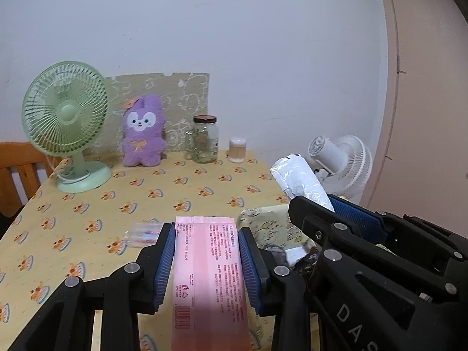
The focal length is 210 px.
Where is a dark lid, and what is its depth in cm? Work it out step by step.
Position in the image: (205, 119)
Endpoints: (193, 119), (216, 119)
Apparent size = 216 - 193 = 23 px
Actual size ≈ 7.1 cm
Depth = focal length × actual size / apparent size = 210 × 7.1 / 23 = 64.8 cm
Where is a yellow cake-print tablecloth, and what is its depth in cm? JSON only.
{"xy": [149, 198], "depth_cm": 45.8}
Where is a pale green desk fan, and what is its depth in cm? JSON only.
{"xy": [65, 118], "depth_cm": 34.5}
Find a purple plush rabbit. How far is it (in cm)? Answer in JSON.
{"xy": [143, 136], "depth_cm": 58.2}
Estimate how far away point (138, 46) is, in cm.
54.4
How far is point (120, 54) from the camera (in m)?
0.542
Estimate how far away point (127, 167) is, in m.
0.608
